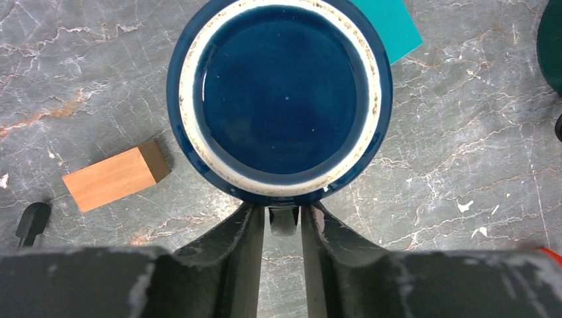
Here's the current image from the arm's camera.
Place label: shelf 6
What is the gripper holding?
It is holding a round, dark blue object with a pale ring by its handle.

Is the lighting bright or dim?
Bright and even

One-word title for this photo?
Grasp

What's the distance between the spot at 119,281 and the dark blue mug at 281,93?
8.1 centimeters.

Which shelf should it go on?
Shelf 6

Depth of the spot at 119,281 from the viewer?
3.2 centimeters.

